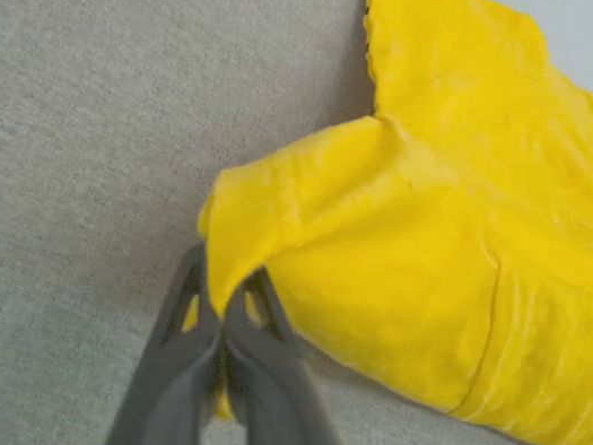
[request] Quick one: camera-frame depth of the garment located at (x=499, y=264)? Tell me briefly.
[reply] Looks like 236 mm.
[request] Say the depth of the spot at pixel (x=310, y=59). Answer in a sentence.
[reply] It's about 270 mm away.
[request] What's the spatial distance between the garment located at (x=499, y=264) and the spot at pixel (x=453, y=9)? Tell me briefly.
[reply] About 202 mm.
